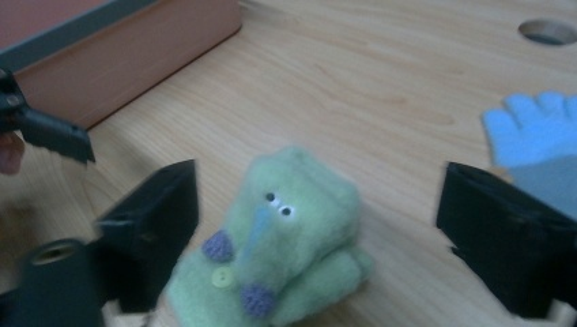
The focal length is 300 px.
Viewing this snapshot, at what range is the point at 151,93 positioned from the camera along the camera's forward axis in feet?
0.99

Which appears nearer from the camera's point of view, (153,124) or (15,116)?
(15,116)

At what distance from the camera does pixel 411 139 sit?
0.23 metres

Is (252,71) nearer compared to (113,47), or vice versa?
(113,47)

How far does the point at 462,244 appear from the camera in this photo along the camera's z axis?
7.8 cm

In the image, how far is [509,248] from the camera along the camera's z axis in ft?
0.21

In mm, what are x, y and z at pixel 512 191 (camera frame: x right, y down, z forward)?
(54, 7, 71)

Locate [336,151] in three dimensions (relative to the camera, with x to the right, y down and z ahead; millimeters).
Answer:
(38, -9, 230)

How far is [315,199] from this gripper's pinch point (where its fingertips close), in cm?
4.2

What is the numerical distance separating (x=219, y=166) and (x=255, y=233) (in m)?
0.10

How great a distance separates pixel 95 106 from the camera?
270 mm

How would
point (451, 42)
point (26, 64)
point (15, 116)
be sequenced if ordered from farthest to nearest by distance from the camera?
point (451, 42) > point (26, 64) > point (15, 116)

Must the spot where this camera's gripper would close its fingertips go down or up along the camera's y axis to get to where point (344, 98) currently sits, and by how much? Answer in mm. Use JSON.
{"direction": "up", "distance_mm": 64}

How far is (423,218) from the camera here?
7.48 inches

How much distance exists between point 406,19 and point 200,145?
0.27 m

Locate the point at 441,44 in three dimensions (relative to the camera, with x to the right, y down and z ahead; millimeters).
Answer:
(157, -121, 300)

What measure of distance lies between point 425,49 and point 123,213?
318mm

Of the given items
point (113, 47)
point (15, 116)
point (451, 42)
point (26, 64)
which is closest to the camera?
point (15, 116)

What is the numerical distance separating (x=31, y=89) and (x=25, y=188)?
8.2cm

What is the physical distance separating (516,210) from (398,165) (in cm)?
15.7

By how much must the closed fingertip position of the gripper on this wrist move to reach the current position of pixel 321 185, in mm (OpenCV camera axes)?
(9, 6, 47)

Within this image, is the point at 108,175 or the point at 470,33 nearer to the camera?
the point at 108,175

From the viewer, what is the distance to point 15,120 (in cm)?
16.4

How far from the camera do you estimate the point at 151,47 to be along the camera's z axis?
0.28 metres

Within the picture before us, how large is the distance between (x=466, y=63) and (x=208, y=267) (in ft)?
0.94

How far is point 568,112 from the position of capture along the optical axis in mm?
215

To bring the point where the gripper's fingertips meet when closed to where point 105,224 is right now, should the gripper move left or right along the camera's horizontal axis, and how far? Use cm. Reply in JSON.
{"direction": "left", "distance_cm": 4.5}
